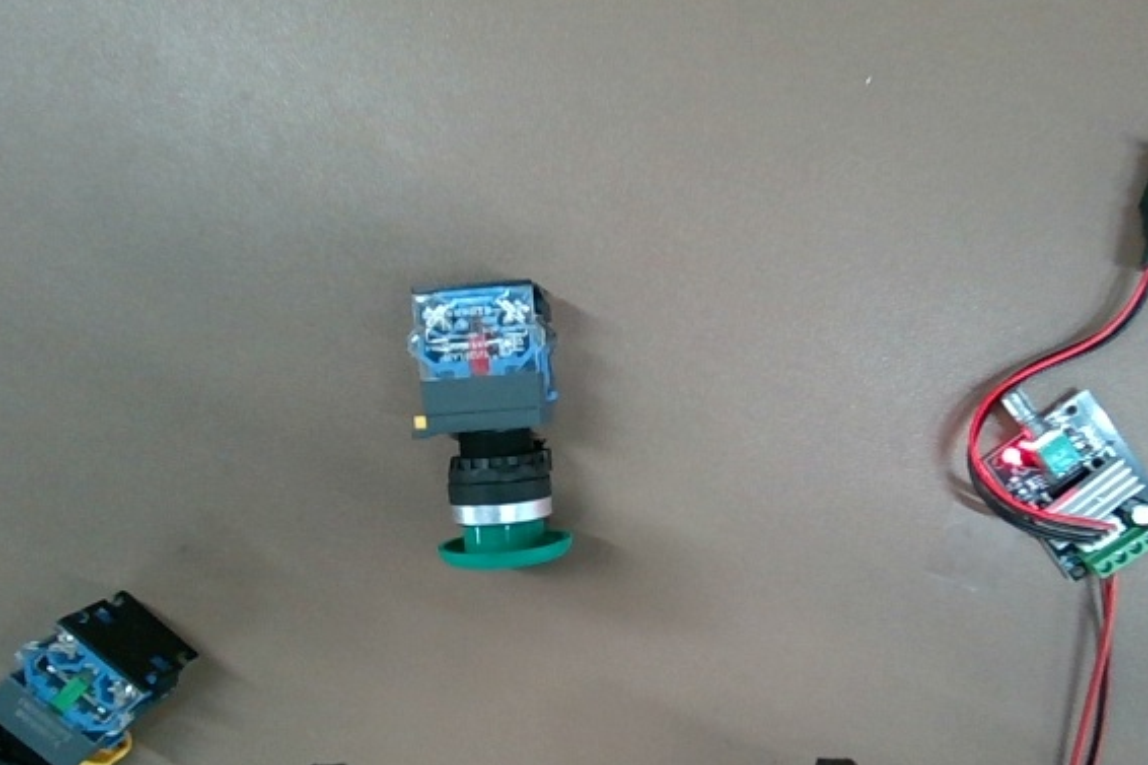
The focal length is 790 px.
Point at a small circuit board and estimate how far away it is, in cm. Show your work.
Pixel: (1069, 463)
Edge pixels: (1030, 416), (1132, 560)
Size in pixels = sqrt((1132 - 1030)^2 + (560 - 416)^2) = 176 px
Real size: about 5.4 cm
Depth = focal length * real size / size in pixels = 790 * 5.4 / 176 = 24.2 cm
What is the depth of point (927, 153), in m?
0.223
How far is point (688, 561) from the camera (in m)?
0.248
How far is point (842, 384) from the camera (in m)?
0.236
